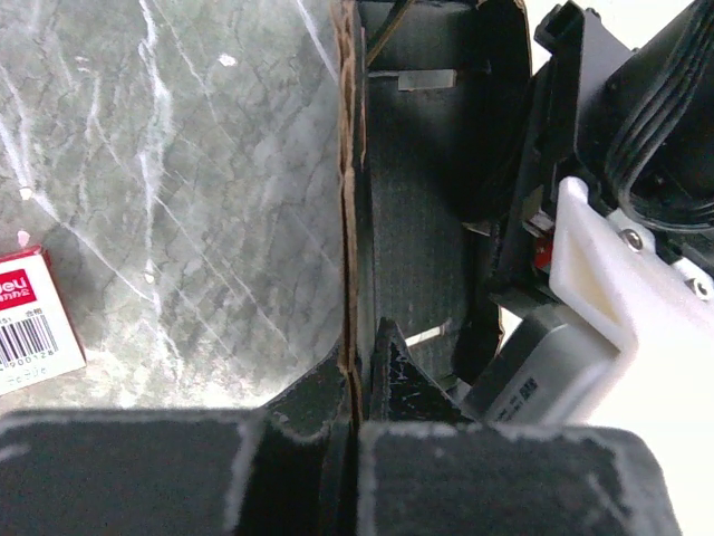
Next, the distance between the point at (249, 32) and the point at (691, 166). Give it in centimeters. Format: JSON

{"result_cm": 14.3}

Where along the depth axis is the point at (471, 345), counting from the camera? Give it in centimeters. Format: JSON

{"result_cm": 23.7}

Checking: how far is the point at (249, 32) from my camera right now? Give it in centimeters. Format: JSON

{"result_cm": 16.9}

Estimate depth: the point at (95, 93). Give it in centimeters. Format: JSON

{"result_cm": 15.2}

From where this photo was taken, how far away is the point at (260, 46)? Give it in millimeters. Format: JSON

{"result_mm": 172}

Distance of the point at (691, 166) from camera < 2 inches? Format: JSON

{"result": false}

